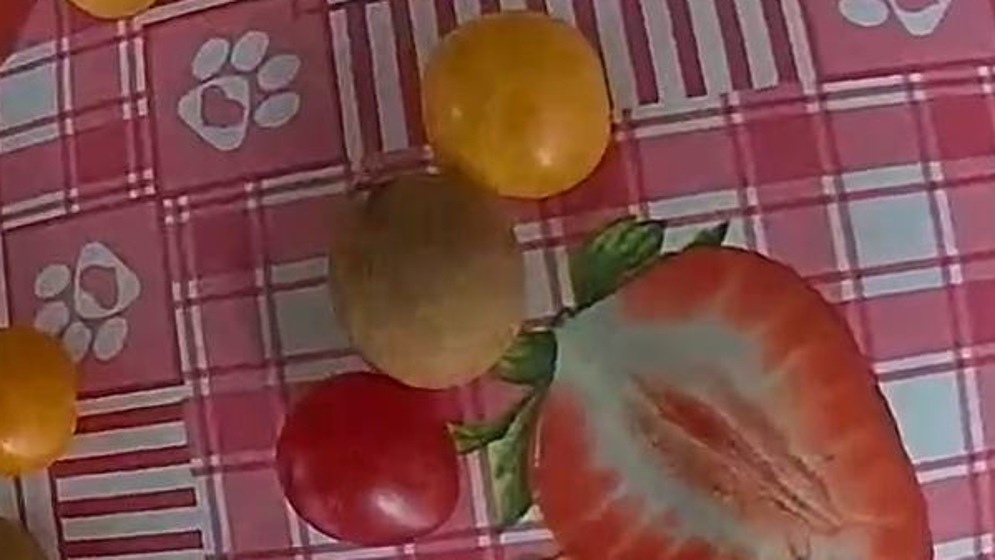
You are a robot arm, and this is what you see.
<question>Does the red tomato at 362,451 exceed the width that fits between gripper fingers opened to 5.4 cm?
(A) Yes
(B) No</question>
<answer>B</answer>
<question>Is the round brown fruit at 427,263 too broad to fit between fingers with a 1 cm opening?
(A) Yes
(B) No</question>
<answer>A</answer>
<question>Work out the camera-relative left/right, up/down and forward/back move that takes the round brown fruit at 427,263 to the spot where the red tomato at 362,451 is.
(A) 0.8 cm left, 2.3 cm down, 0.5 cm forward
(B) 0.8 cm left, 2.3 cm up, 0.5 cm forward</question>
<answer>A</answer>
